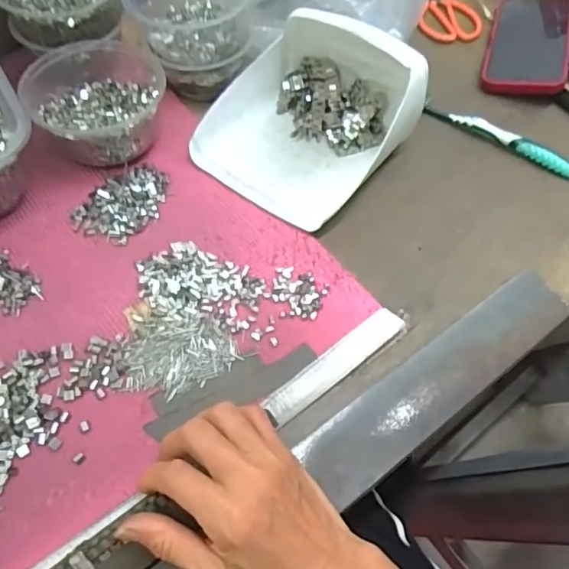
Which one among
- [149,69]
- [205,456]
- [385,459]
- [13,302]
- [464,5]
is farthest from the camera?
[464,5]

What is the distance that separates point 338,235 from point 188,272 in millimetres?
127

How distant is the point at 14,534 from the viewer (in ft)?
1.010

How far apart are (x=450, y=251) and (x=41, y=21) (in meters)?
0.400

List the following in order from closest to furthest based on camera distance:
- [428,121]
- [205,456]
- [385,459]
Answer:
[205,456]
[385,459]
[428,121]

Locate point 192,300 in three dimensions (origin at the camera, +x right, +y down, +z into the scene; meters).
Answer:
(-0.068, 0.012, 0.388)

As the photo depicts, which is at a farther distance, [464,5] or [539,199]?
[464,5]

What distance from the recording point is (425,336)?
39.4 centimetres

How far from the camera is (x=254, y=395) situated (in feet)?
1.169

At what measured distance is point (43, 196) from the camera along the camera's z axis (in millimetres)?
441

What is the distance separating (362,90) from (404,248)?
0.543 ft

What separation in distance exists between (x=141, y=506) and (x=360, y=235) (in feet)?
0.857

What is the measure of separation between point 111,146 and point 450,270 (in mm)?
295

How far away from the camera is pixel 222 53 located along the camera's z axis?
492 mm

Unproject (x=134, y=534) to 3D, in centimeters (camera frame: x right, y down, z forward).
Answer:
(-8.1, 13.6, 28.3)

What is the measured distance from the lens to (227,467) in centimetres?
28.7

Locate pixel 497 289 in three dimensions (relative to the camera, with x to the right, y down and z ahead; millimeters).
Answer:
(170, 4, 417)

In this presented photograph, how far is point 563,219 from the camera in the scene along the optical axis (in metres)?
0.457

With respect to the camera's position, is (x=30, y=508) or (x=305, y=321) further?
(x=305, y=321)

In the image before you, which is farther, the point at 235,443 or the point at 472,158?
the point at 472,158

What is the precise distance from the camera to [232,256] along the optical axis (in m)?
0.414

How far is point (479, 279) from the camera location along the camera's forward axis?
0.423 meters

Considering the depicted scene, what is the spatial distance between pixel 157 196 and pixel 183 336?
0.433 ft
